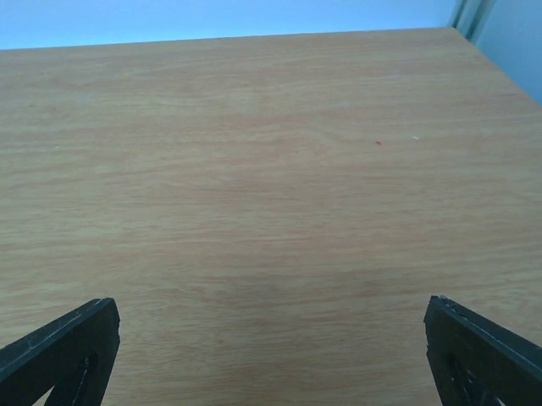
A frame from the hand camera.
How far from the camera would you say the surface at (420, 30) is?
~38.9 cm

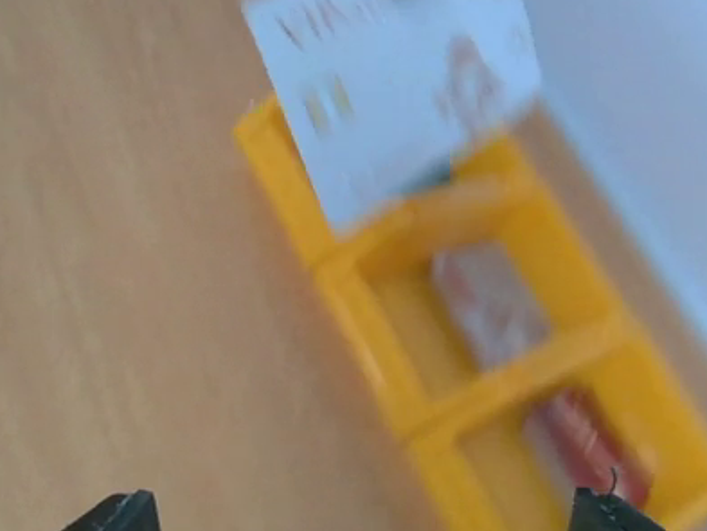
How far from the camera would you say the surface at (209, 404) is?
~40.8 cm

